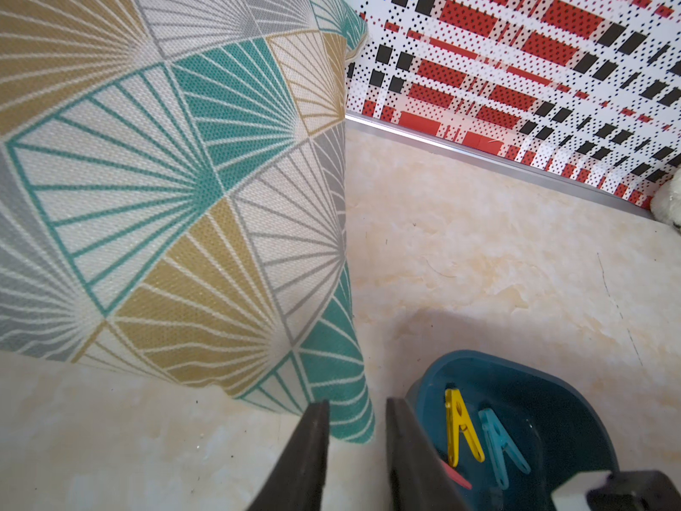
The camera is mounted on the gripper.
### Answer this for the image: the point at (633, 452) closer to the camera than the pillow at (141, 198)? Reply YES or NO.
NO

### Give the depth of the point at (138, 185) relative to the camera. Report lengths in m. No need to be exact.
0.13 m

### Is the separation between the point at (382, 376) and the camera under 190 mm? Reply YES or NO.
NO

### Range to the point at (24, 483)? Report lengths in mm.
199 mm

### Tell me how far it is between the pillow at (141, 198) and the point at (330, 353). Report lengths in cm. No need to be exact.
11 cm

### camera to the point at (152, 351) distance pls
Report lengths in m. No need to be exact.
0.14 m

